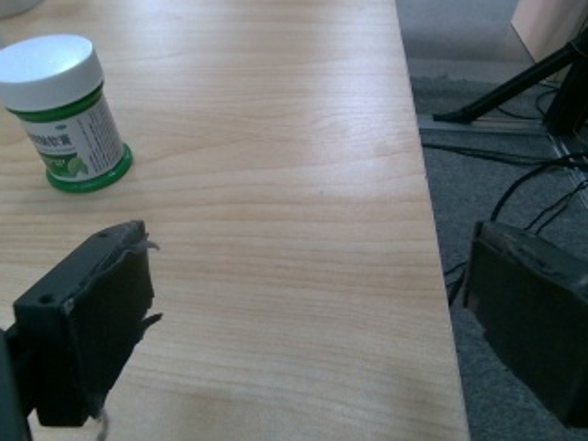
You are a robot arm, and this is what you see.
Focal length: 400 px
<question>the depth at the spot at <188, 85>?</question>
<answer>The spot at <188, 85> has a depth from the camera of 23.6 cm.</answer>
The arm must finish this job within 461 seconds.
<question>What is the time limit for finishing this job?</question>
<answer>The time limit is 461 seconds.</answer>
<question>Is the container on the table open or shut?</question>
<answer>It is shut, with its lid on.</answer>
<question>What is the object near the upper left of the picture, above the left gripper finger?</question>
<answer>It is a small plastic jar with a printed label.</answer>
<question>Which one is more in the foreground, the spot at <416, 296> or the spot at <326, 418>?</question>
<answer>Of the spot at <416, 296> and the spot at <326, 418>, the lower depth value goes to the spot at <326, 418>.</answer>
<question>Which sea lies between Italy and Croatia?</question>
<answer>The Adriatic Sea lies between Italy and Croatia.</answer>
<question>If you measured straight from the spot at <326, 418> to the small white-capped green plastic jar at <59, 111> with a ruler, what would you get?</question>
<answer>The Euclidean distance from the spot at <326, 418> to the small white-capped green plastic jar at <59, 111> measures 14.0 cm.</answer>
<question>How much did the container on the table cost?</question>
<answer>Can't tell from the photo.</answer>
